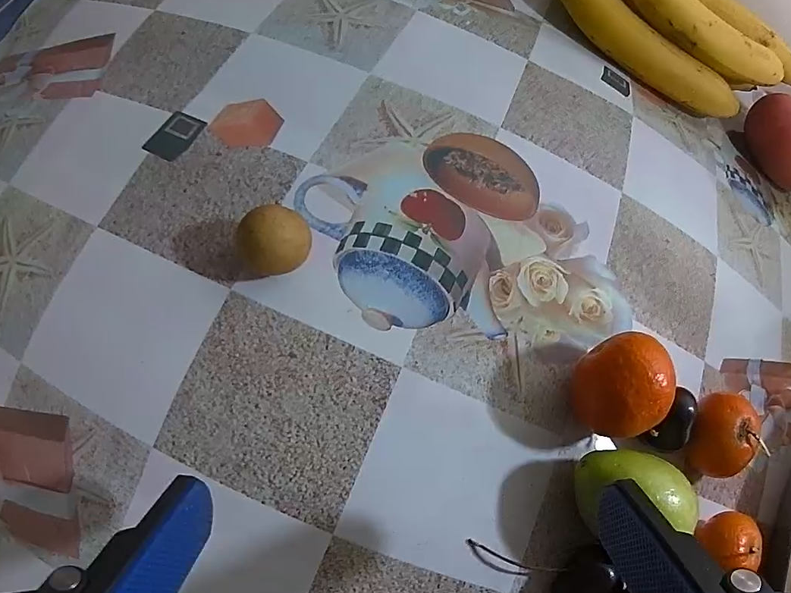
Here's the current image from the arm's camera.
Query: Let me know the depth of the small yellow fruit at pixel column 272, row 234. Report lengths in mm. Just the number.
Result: 144
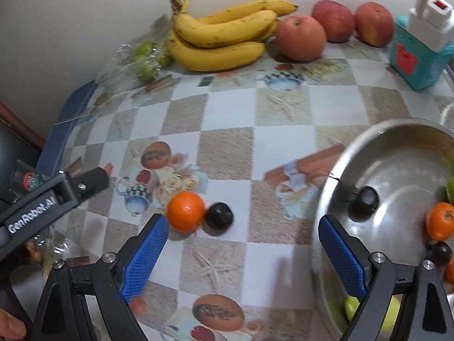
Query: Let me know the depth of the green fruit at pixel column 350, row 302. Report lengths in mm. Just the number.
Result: 113
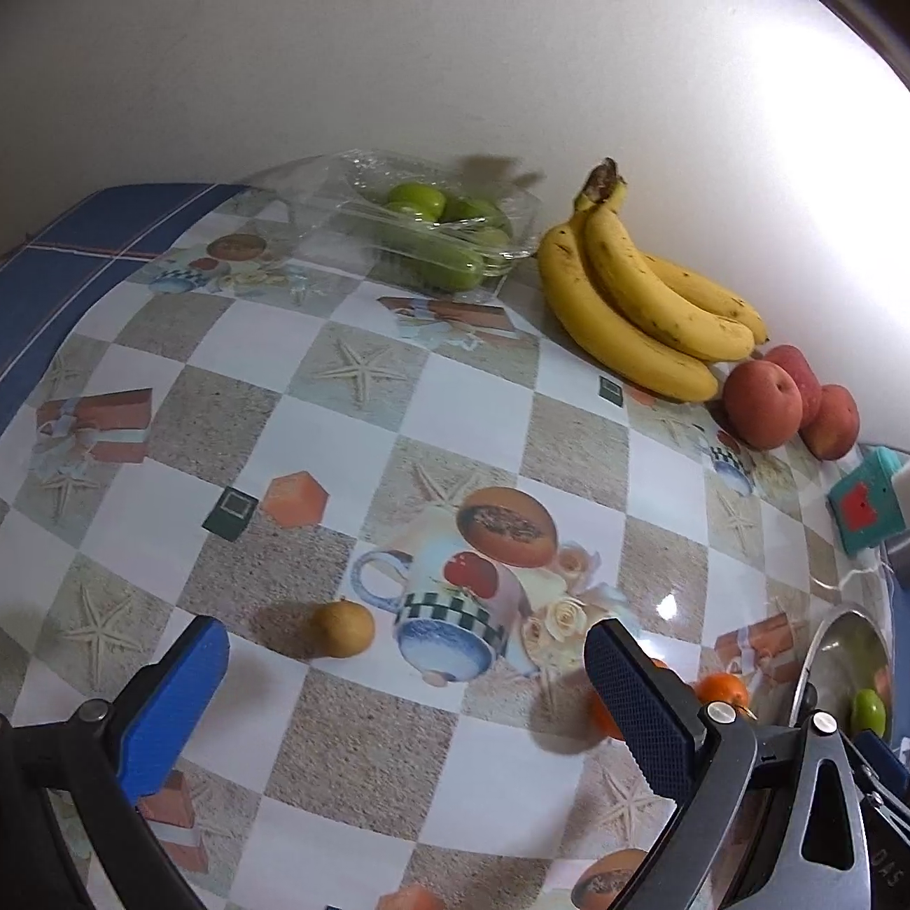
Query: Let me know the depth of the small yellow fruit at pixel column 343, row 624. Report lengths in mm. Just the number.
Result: 158
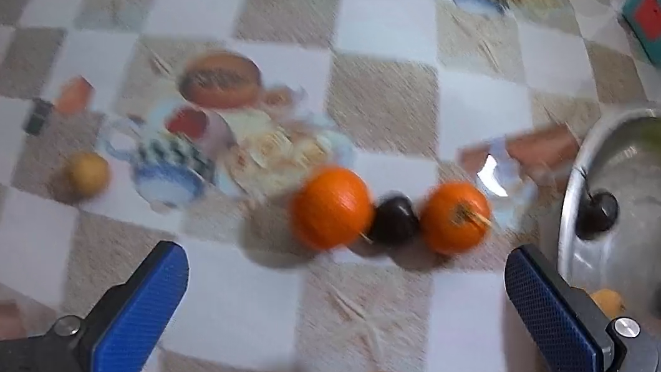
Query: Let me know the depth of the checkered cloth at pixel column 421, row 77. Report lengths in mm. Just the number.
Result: 236
